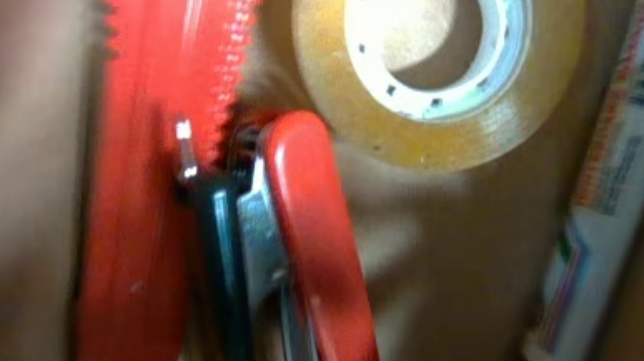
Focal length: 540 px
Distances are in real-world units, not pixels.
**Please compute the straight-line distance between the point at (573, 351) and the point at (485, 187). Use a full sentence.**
The direct distance between the point at (573, 351) and the point at (485, 187) works out to 0.045 metres.

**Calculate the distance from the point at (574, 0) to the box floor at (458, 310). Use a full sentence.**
The point at (574, 0) and the box floor at (458, 310) are 0.076 metres apart.

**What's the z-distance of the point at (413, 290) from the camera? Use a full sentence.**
The range from the camera to the point at (413, 290) is 0.134 metres.

